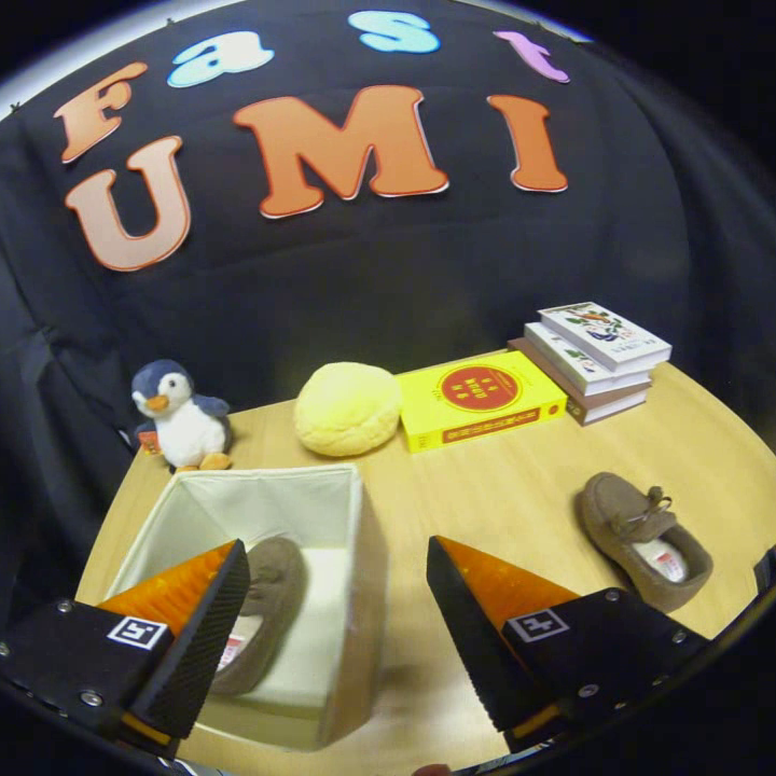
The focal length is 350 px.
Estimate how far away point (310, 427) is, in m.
0.495
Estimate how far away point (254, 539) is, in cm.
37.9
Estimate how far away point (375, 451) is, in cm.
53.7
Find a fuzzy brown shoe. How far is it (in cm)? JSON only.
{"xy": [611, 504], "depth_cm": 27.2}
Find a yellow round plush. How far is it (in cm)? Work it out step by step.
Location: (348, 405)
Edges: (297, 402), (399, 418)
Size in the image = √((399 - 297)² + (418 - 402)²) = 103 px
Physical size ≈ 15.0 cm
Distance = focal length × physical size / size in the image = 350 × 15.0 / 103 = 51.0 cm
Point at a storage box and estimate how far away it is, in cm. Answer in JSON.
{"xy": [252, 504], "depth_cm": 33.7}
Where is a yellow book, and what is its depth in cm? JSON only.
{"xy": [477, 397], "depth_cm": 52.8}
